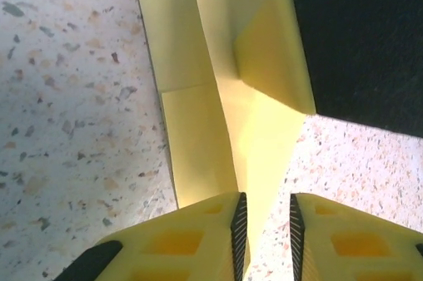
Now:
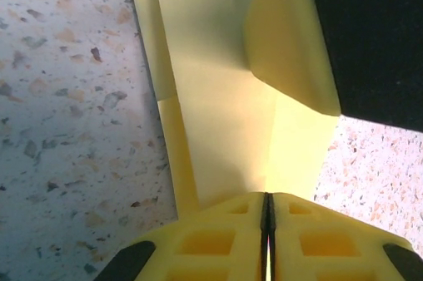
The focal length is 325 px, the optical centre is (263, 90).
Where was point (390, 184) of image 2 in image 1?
[352, 174]
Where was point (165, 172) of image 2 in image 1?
[164, 151]
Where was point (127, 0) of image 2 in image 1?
[139, 17]
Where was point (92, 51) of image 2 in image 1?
[112, 55]
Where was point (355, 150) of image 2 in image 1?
[320, 144]
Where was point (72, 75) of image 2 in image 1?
[97, 72]
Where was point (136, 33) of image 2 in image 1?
[144, 42]
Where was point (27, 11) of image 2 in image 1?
[67, 24]
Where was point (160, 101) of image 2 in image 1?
[162, 94]
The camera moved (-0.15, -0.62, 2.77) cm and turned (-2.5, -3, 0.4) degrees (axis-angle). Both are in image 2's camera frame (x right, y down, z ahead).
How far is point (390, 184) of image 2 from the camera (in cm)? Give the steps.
Same point in image 1: (352, 174)
Lens distortion: small
With the camera's turn undone = (352, 174) rotated by (2.5, 3, -0.4) degrees = (370, 160)
Parallax in y = 160 − 184 = -24 px
Pixels from centre = 160 − 90 = 70 px
Depth = (focal length × move down − pixels from centre × move ahead) / parallax = (325 × (-0.62) − 70 × 2.77) / (-24) = (-201.5 − 193.9) / (-24) = -395.4 / (-24) = 16.5 cm
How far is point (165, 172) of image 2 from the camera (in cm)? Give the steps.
Same point in image 1: (164, 151)
Lens distortion: small
With the camera's turn undone = (164, 151) rotated by (2.5, 3, -0.4) degrees = (183, 136)
Parallax in y = 136 − 172 = -36 px
Pixels from centre = 136 − 90 = 46 px
Depth = (focal length × move down − pixels from centre × move ahead) / parallax = (325 × (-0.62) − 46 × 2.77) / (-36) = (-201.5 − 127.42) / (-36) = -328.92 / (-36) = 9.1 cm
